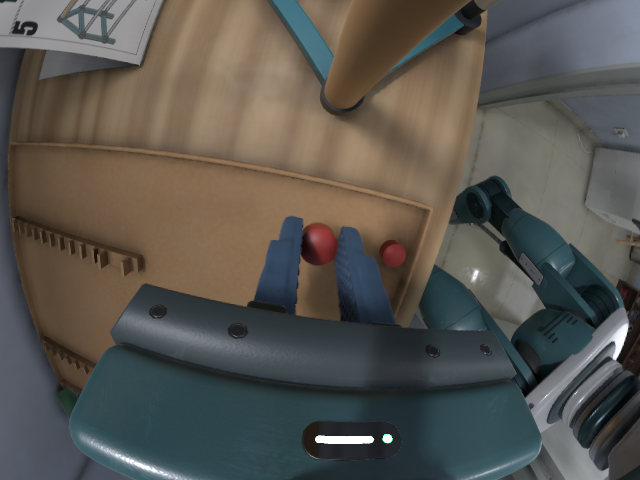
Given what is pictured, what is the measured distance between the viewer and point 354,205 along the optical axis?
0.228 m

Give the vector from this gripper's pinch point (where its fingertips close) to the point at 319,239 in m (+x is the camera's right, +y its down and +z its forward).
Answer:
(0.000, 0.002, -0.011)

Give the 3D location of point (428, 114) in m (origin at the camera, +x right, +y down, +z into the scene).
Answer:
(0.099, -0.114, 0.209)

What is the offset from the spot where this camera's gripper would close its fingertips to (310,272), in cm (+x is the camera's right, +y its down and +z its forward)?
(-0.8, 3.2, 9.3)

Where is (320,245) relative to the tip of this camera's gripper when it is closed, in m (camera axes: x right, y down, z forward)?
(0.001, 0.005, -0.010)

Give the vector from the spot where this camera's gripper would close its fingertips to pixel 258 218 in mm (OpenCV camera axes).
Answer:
(-53, -17, 74)

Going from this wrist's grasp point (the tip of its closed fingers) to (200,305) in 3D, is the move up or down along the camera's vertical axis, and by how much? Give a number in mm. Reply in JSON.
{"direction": "down", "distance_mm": 18}

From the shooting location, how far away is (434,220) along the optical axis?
0.789 feet

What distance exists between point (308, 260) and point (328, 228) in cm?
2.1

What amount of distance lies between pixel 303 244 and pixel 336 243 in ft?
0.060

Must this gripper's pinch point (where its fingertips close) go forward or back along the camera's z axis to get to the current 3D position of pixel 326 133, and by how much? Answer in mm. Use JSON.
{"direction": "forward", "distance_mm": 58}

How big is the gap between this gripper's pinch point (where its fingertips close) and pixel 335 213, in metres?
0.081

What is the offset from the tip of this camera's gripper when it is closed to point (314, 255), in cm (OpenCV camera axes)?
(-0.3, 1.0, -0.8)

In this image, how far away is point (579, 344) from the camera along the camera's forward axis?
23.1 centimetres

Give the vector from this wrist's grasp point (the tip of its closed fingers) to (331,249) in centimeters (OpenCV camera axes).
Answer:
(0.7, 0.7, -0.9)

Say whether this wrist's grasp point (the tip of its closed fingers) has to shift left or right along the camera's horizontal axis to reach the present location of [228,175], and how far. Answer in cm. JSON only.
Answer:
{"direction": "left", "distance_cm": 7.8}

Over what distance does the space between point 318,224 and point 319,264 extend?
23 mm

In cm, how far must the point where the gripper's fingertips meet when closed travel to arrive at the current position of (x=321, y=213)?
7.9

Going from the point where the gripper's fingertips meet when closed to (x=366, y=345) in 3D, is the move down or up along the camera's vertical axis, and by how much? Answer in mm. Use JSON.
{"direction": "down", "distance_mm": 28}

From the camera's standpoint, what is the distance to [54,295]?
0.240 metres
